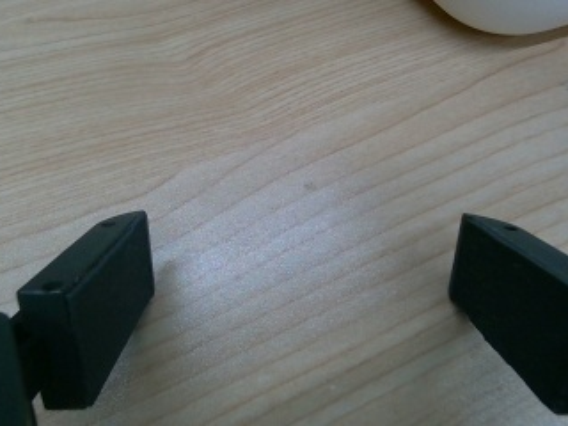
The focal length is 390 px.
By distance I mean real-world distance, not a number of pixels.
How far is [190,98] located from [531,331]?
0.117 meters

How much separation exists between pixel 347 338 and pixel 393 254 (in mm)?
28

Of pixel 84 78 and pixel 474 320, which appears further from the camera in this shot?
pixel 84 78

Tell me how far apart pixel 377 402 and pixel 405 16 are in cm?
14.4

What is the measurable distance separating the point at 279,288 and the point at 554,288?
62mm

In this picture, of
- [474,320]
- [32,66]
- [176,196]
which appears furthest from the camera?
[32,66]

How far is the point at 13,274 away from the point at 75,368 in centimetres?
5.8

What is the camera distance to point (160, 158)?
0.401 feet

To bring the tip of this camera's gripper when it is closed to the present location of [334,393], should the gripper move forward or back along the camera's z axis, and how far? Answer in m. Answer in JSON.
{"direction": "back", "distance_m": 0.020}

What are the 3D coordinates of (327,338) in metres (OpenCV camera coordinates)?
(0.011, 0.032, 0.100)

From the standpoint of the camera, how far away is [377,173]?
0.123 meters

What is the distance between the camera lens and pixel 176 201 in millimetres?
116

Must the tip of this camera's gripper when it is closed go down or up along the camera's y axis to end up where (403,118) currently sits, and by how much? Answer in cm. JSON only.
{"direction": "up", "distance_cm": 4.0}

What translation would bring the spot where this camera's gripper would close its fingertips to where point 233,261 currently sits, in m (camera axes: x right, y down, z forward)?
(-0.018, 0.006, -0.006)

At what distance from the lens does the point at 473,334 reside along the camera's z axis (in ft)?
0.334

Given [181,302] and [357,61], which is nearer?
[181,302]

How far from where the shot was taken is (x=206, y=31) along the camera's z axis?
150 mm

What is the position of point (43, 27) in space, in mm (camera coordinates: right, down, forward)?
(-95, -73, 146)

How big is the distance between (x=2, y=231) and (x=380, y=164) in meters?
0.117

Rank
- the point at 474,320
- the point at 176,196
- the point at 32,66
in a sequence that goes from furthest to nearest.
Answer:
the point at 32,66 → the point at 176,196 → the point at 474,320

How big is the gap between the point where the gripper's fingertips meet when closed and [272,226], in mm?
8

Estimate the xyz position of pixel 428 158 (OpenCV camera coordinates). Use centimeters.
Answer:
(4.7, -1.7, 12.7)

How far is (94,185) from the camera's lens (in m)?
0.117

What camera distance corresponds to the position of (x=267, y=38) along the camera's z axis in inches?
5.89

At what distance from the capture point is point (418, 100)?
13.8 cm

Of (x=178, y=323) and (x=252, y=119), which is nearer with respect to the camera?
(x=178, y=323)

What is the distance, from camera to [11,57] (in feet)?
0.455
